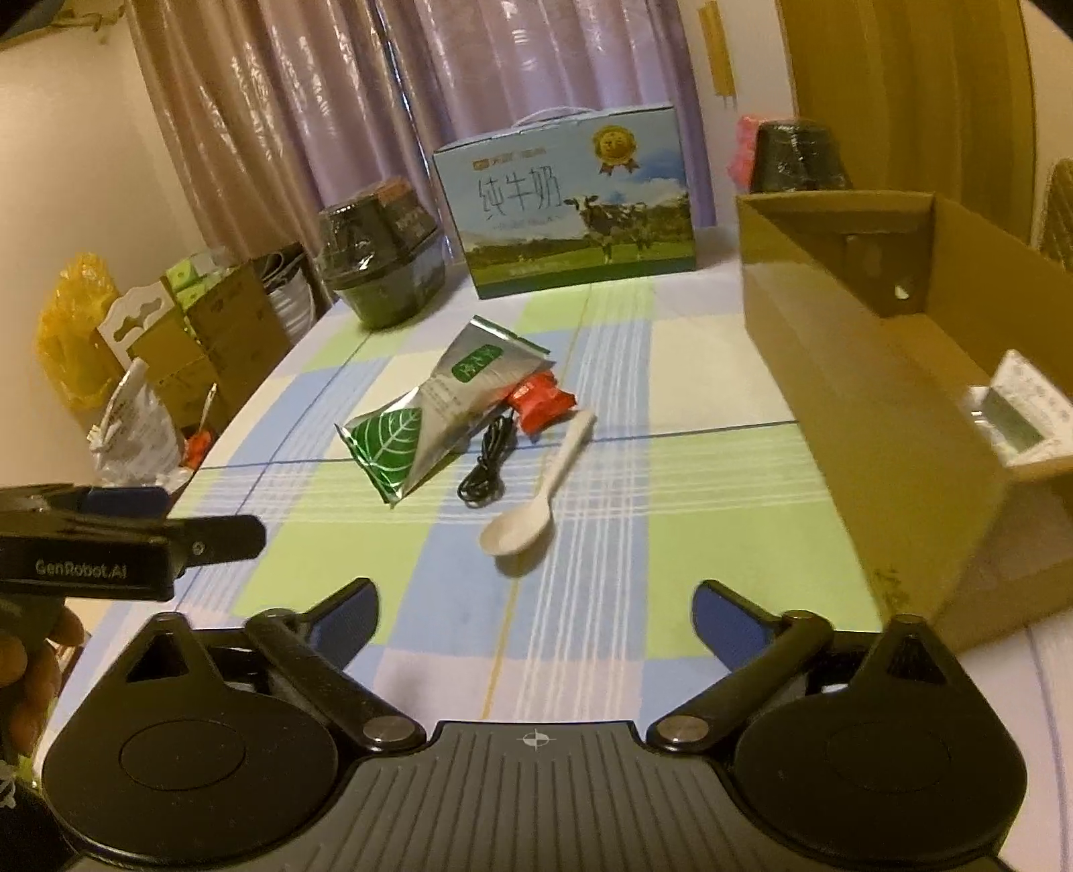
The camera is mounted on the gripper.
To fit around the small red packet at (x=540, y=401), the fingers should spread 3.9 cm.
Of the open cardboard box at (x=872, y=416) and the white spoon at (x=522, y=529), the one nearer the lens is the open cardboard box.
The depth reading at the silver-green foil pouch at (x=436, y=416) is 38.4 cm.
